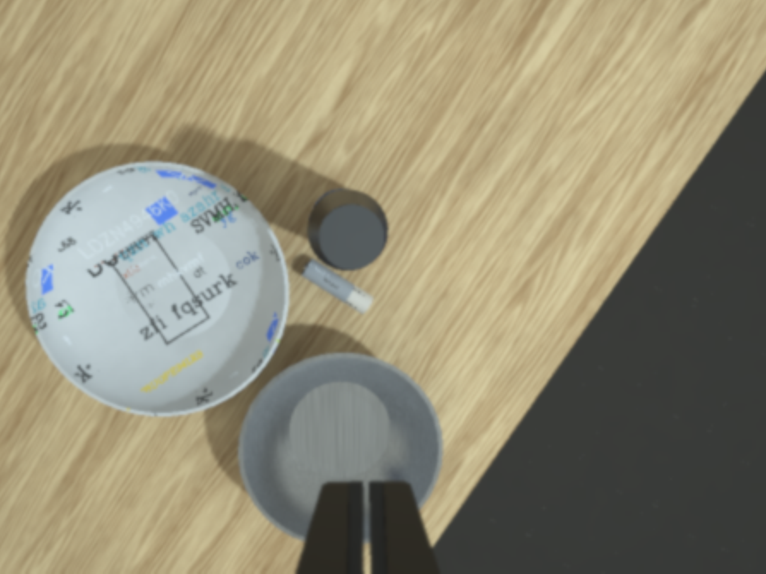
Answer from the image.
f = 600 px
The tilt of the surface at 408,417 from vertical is 42°.
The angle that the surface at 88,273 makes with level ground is 31°.
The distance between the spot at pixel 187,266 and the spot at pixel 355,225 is 17.5 centimeters.
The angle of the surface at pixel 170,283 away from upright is 90°.
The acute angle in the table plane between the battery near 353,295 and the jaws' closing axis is 34°.
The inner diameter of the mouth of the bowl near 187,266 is 15.5 centimeters.
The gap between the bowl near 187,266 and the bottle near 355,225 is 2.0 centimeters.
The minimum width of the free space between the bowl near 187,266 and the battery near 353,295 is 1.9 centimeters.
